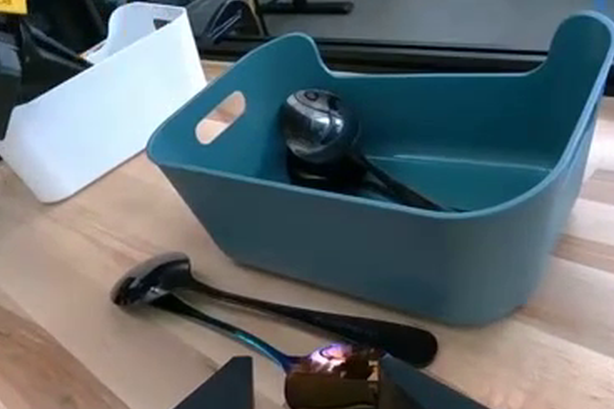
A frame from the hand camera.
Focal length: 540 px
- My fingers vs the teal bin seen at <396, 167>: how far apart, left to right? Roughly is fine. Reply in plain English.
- I'd say 3 inches right.
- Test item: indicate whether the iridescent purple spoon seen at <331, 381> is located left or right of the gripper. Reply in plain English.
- Easy: right.
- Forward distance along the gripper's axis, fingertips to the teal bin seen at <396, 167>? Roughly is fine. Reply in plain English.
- Roughly 10 inches ahead of the tips.
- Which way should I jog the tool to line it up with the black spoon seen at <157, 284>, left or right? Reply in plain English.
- Pretty sure it's left.
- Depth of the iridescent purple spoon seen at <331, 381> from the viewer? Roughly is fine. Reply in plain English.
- Looks like 9 inches.
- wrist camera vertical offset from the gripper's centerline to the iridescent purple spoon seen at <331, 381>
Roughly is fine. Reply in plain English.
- Offset is 2 inches down.
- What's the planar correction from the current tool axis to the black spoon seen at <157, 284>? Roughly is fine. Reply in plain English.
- You'd move 3 inches left and 2 inches down.
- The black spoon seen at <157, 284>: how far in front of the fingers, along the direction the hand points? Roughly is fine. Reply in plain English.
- 8 inches from the fingertips.
